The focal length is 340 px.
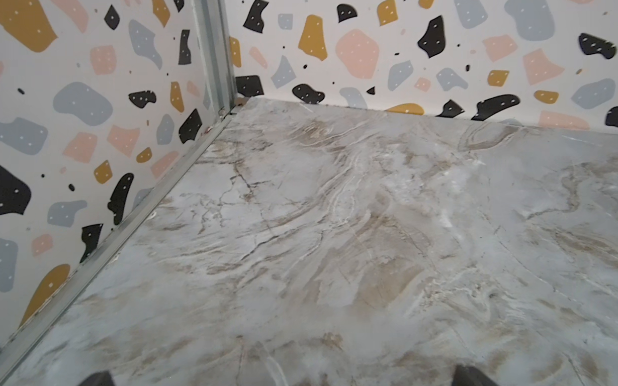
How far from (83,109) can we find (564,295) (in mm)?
420

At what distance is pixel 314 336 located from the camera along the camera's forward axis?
0.222 meters

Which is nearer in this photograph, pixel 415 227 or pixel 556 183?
pixel 415 227

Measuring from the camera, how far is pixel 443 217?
30.7 centimetres

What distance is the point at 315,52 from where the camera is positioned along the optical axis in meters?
0.476

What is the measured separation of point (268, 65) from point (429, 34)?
21.9 cm

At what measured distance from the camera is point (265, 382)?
0.200 meters

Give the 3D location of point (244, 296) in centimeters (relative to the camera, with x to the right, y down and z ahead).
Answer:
(-4.8, 7.1, 24.4)

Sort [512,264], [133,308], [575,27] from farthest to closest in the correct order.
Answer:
1. [575,27]
2. [512,264]
3. [133,308]

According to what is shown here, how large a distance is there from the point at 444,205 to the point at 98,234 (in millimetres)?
347

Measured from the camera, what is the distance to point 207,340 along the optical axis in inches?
8.63

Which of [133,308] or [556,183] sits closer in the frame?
[133,308]

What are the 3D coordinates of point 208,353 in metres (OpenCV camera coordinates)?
(-0.065, 0.096, 0.212)

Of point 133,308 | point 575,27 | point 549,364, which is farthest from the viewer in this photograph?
point 575,27

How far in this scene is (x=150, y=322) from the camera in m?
0.228

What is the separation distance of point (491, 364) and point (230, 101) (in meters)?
0.448

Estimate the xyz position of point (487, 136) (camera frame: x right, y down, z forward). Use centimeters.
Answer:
(20.4, -6.0, 40.8)

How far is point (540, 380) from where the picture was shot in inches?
8.02

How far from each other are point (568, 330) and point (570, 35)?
12.94 inches

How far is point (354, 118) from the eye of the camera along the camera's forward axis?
448mm

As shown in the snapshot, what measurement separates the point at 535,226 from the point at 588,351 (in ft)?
0.342

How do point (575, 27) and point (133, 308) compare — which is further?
point (575, 27)

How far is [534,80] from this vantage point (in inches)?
17.20
